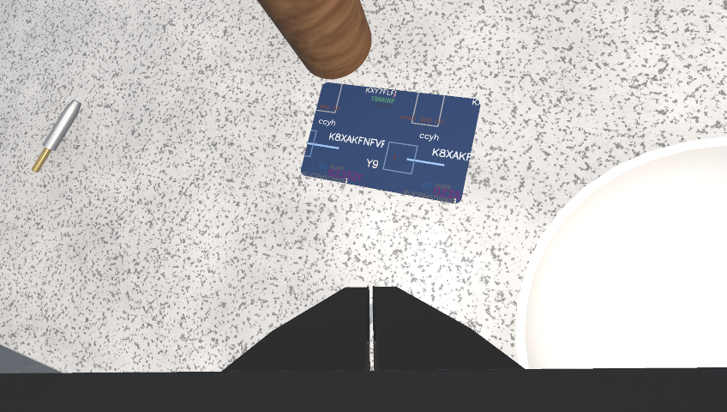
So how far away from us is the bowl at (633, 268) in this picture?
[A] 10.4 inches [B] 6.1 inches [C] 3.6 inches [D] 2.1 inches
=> B
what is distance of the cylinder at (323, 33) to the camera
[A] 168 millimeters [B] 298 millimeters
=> A
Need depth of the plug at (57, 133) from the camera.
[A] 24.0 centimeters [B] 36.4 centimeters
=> A
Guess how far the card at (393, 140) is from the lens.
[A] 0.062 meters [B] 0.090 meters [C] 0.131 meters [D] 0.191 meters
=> D
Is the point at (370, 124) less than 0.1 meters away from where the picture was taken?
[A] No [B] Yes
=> A
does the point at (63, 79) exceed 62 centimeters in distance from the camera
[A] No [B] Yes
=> A
